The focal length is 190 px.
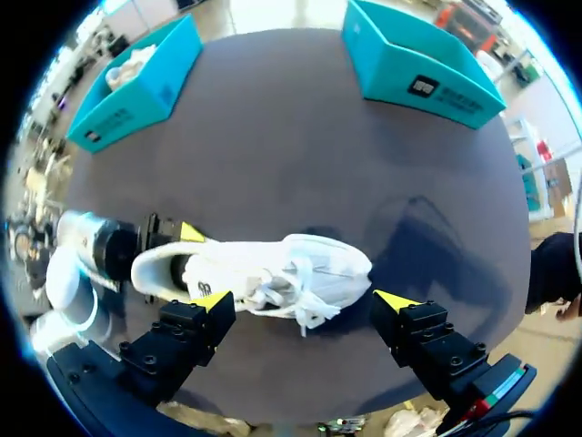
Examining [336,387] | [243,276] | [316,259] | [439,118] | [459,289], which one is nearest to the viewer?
[243,276]

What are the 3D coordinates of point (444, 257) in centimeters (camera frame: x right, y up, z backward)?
(25.2, -6.0, -27.3)

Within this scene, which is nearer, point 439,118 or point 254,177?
point 254,177

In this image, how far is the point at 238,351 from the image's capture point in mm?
245

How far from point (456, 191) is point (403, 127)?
0.17m

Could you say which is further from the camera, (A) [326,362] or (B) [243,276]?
(A) [326,362]

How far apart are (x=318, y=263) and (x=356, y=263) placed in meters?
0.05

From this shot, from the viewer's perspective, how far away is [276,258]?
0.592 feet

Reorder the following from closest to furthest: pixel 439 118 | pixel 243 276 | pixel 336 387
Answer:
1. pixel 243 276
2. pixel 336 387
3. pixel 439 118

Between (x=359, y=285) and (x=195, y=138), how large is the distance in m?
0.36

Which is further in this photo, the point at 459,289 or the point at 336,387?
the point at 459,289

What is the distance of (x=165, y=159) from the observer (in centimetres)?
27.9

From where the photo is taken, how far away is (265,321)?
25.4 centimetres

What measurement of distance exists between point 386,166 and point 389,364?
0.35 metres

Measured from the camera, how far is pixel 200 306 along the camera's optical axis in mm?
81

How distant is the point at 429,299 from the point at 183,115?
59.0cm

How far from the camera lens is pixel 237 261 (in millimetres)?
168

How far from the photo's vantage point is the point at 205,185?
27.6 cm

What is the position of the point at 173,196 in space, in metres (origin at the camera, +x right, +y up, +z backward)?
(-0.225, 0.048, -0.272)

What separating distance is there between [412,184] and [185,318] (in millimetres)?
342

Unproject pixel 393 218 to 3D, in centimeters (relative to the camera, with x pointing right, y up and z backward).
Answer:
(14.0, 0.9, -27.8)

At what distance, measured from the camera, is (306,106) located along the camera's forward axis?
0.30 m

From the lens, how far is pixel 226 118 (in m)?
0.29
